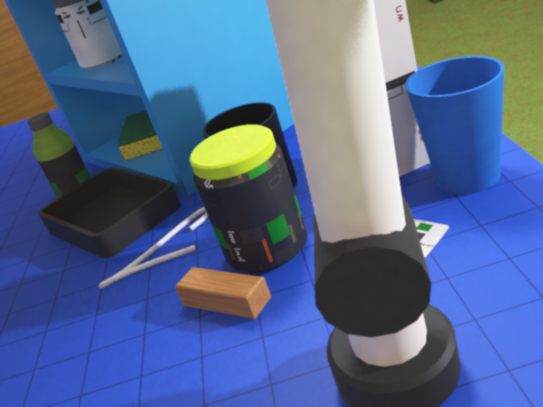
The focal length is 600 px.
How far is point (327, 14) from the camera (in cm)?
27.9
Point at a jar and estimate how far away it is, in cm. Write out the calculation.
Position in the image: (249, 197)
Edges: (225, 130), (272, 269)
Span in the image = sqrt((272 - 225)**2 + (269 - 130)**2) = 147 px
Actual span ~ 14.1 cm
Depth = focal length * actual span / span in the image = 600 * 14.1 / 147 = 57.6 cm
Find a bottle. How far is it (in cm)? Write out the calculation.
Position in the image: (57, 154)
Edges: (36, 115), (74, 186)
Span in the image = sqrt((74 - 36)**2 + (186 - 115)**2) = 81 px
Actual span ~ 10.6 cm
Depth = focal length * actual span / span in the image = 600 * 10.6 / 81 = 78.5 cm
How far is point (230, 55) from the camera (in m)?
0.77
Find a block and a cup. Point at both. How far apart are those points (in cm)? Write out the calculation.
Block: at (224, 292), depth ~ 53.0 cm
Cup: at (461, 120), depth ~ 54.4 cm
Gap in the image plane ~ 26.2 cm
Depth gap = 54.4 - 53.0 = 1.4 cm
Total distance = sqrt(gap in the image plane**2 + depth gap**2) = sqrt(26.2**2 + 1.4**2) = 26.2 cm
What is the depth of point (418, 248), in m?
0.36
